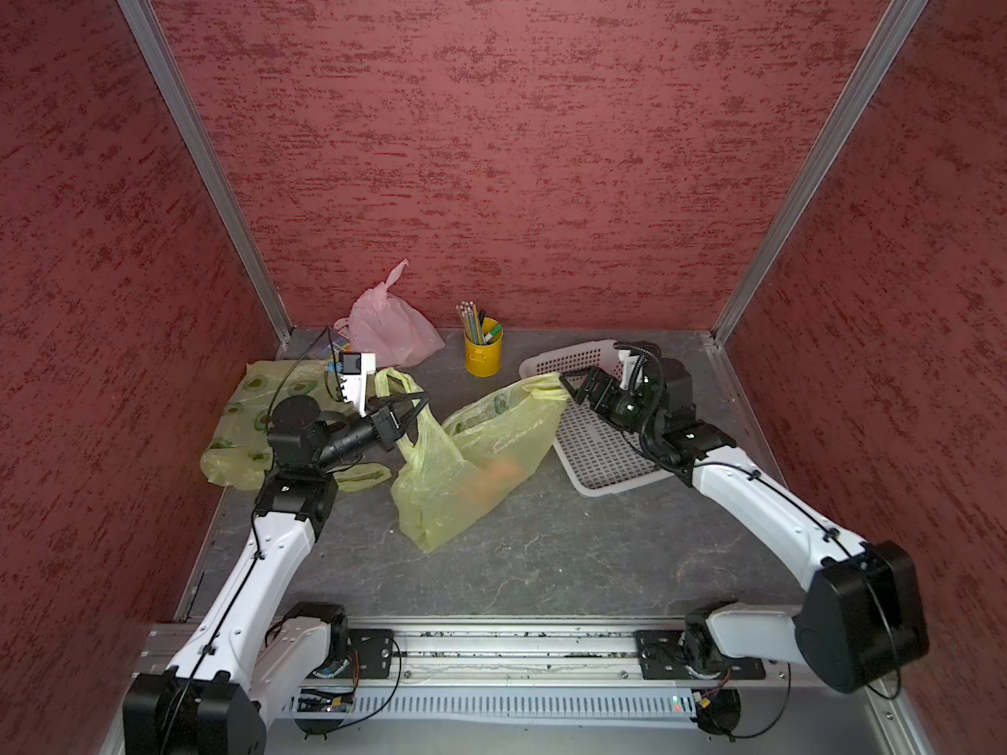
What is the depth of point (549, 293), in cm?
116.4
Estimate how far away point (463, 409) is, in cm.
78.5
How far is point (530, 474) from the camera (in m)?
0.896
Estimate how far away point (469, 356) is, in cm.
108.0
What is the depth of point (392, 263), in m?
1.095
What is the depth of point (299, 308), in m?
1.214
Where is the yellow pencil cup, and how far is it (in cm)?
(479, 359), 107.8 cm
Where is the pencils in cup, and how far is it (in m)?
(478, 326), 1.058 m
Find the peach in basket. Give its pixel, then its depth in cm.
(478, 488), 77.1 cm
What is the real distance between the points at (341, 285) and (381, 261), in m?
0.141
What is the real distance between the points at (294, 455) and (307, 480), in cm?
6.1
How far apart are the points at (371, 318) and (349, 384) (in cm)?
47.5
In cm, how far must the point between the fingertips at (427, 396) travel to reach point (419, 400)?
1.4
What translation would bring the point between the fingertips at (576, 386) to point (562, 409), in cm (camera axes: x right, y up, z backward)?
-2.0, -4.3, -2.5
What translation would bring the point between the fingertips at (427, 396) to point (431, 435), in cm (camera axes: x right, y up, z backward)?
0.6, -6.1, -0.7
